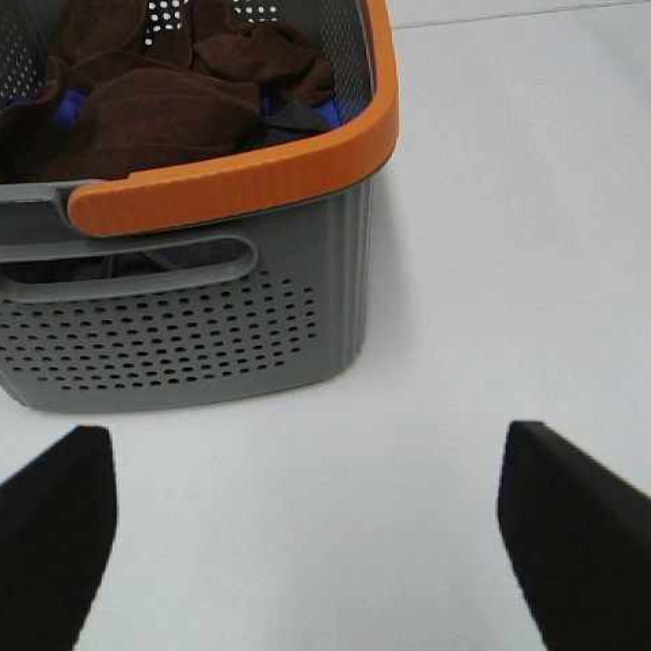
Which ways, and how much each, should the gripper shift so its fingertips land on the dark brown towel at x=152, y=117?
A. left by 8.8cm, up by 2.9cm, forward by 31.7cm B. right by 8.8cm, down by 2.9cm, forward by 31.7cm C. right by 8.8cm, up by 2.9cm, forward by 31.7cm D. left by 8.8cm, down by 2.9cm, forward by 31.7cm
A
